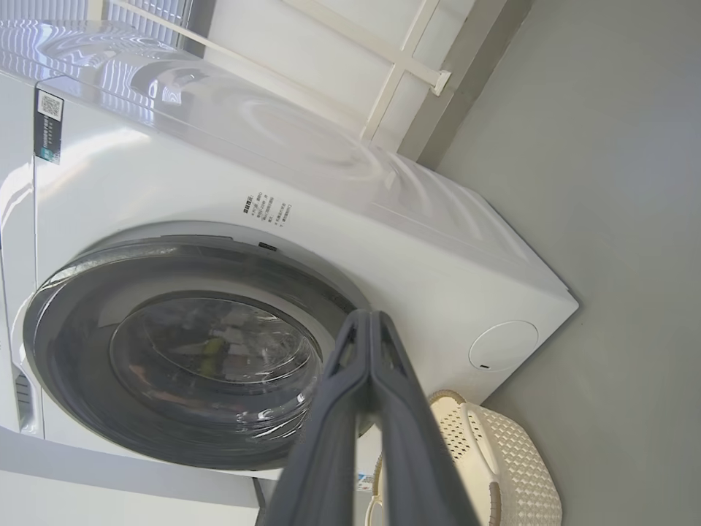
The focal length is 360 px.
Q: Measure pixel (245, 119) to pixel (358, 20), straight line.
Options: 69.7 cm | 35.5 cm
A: 69.7 cm
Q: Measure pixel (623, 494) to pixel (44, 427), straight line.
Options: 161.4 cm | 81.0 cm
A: 81.0 cm
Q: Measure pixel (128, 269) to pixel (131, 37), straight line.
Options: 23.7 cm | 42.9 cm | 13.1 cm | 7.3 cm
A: 42.9 cm
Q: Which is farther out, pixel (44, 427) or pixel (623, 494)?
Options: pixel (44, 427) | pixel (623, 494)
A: pixel (44, 427)
